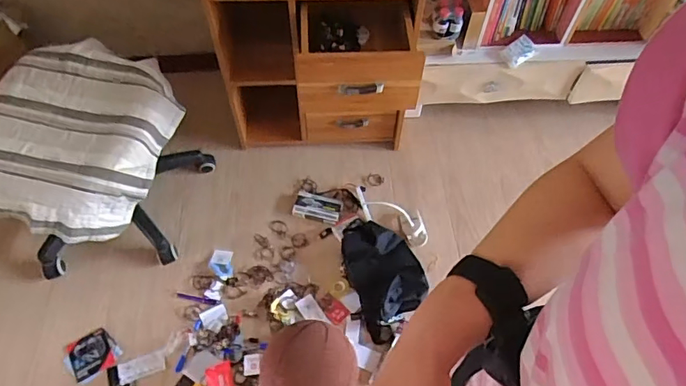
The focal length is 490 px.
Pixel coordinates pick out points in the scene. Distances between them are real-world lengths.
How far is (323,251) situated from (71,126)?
2.441 feet

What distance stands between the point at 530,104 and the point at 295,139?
85.2cm

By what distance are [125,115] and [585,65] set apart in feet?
4.572

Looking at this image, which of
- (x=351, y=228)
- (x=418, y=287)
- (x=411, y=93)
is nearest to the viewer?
(x=411, y=93)

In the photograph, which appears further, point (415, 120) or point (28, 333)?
point (415, 120)

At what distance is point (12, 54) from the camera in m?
1.467

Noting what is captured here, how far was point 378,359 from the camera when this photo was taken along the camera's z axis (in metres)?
1.332

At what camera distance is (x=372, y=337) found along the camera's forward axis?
4.461ft

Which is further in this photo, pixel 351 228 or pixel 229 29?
pixel 351 228

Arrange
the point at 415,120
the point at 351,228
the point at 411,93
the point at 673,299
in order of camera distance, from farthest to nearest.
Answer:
the point at 415,120 > the point at 351,228 > the point at 411,93 > the point at 673,299

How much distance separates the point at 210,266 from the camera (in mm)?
1471

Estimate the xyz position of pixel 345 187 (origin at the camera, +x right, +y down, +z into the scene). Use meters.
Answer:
(0.010, -0.021, 1.625)

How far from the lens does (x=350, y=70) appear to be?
111.6cm

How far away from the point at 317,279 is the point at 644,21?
4.496 ft

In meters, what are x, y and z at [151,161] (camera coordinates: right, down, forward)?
(-0.478, -0.079, 1.259)

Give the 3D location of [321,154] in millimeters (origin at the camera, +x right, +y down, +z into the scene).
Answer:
(-72, -132, 1660)

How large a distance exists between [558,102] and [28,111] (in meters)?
1.641

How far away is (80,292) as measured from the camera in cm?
141.0

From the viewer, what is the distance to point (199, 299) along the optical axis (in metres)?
1.420

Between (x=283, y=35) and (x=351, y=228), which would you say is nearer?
(x=283, y=35)

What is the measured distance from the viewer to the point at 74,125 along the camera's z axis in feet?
4.150

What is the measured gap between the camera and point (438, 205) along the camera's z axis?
1.682 meters

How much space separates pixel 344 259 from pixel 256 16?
713mm
